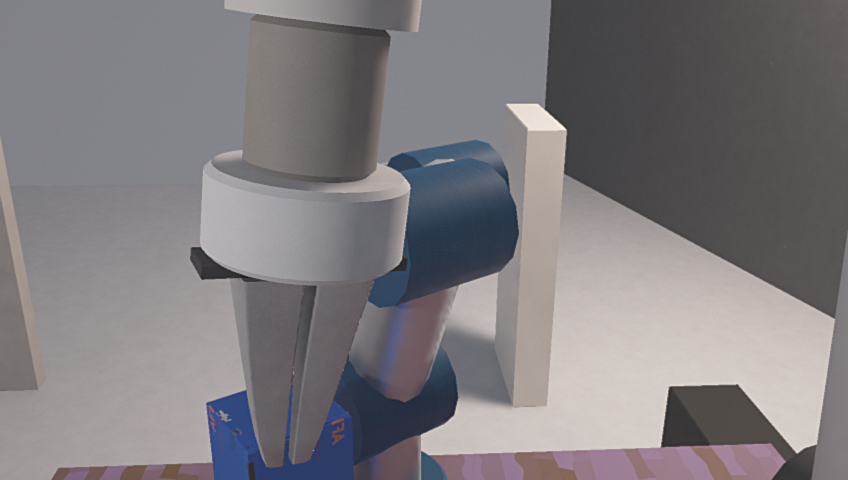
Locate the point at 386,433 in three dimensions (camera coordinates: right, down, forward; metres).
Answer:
(-0.032, 0.166, 0.658)

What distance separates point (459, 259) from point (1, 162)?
226.8cm

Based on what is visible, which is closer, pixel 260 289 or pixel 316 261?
pixel 316 261

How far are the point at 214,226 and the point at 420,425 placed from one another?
1.456ft

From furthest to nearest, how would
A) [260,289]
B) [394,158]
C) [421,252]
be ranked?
[394,158] > [421,252] > [260,289]

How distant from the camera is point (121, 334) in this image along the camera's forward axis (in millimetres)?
2994

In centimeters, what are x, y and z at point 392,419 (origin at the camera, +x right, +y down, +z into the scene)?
(-2.7, 15.4, 65.8)

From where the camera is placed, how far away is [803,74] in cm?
318.0

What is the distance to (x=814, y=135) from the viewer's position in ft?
10.361

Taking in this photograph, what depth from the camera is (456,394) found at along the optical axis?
70.1 centimetres

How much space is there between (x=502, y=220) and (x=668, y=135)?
12.362 feet

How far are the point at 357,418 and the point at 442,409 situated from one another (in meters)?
0.091

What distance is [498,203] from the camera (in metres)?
0.580

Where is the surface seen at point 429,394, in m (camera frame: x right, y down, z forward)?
(0.005, 0.137, 0.681)

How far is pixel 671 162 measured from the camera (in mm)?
4093

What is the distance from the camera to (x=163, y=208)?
448.5 centimetres

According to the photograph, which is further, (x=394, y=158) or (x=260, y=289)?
(x=394, y=158)

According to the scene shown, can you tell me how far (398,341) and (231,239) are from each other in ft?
1.158

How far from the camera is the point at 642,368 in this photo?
2769 millimetres

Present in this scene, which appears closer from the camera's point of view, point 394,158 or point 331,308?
point 331,308

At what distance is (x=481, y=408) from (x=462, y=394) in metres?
0.103

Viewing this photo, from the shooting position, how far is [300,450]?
34.0 cm

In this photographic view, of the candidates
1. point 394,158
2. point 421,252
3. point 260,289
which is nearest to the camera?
point 260,289
